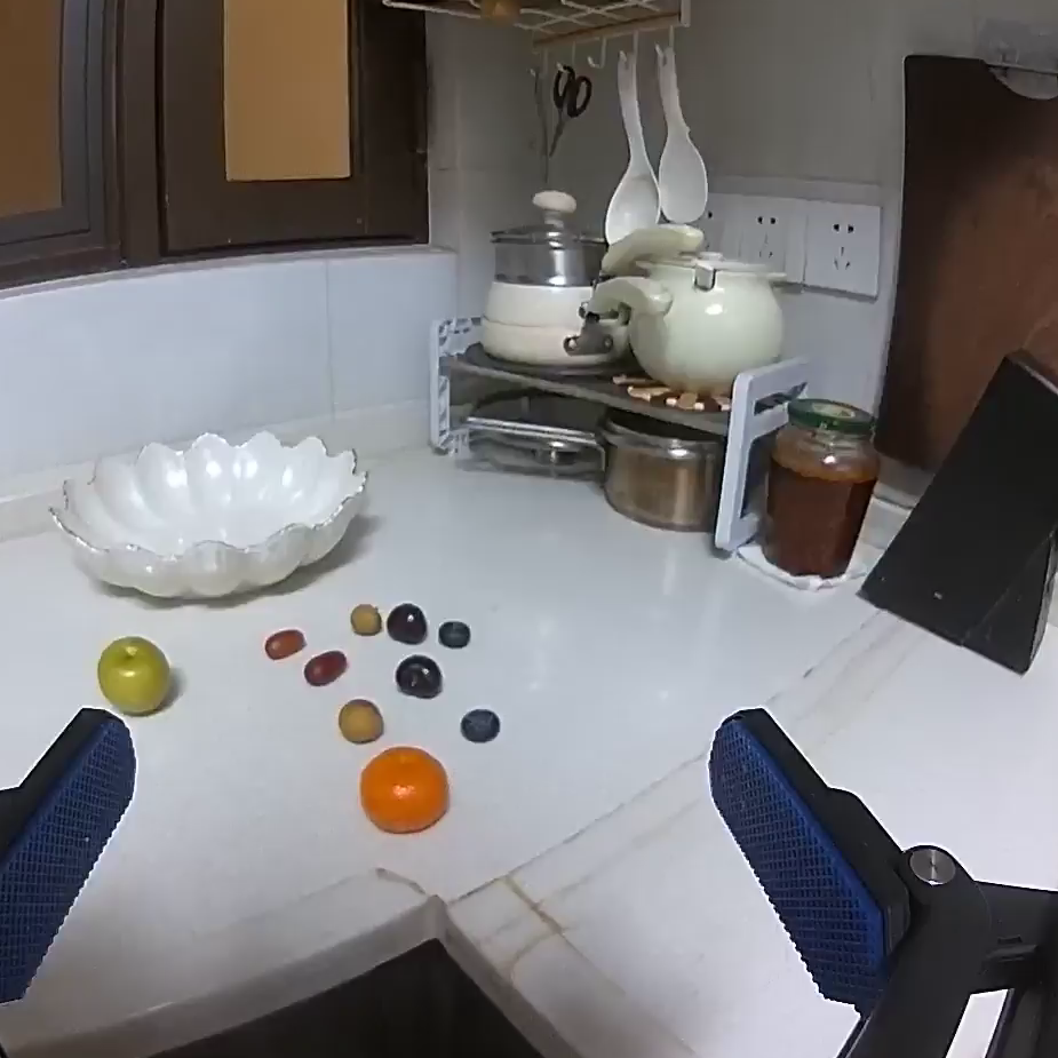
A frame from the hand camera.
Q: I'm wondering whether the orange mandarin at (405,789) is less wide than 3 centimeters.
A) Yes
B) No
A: B
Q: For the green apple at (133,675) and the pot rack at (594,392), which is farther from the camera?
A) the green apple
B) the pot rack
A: B
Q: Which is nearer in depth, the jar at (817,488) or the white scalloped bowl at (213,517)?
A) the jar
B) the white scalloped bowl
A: A
